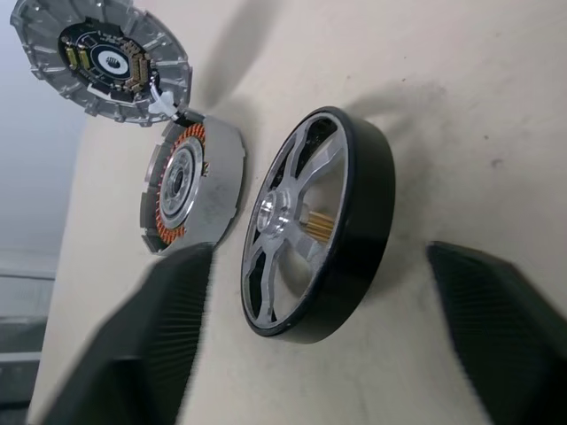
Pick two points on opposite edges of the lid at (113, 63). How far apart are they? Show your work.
True size ≈ 9.1 cm
Edges: (31, 63), (187, 63)
Size in pixels = 187 − 31 = 156 px
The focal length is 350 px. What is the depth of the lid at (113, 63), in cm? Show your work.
Depth = focal length × true size / size in pixels = 350 × 9.1 / 156 = 20.4 cm
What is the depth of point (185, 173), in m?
0.21
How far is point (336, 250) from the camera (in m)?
0.09
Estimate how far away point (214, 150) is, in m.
0.19
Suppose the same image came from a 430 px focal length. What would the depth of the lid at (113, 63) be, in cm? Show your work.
Depth = focal length × true size / size in pixels = 430 × 9.1 / 156 = 25.1 cm
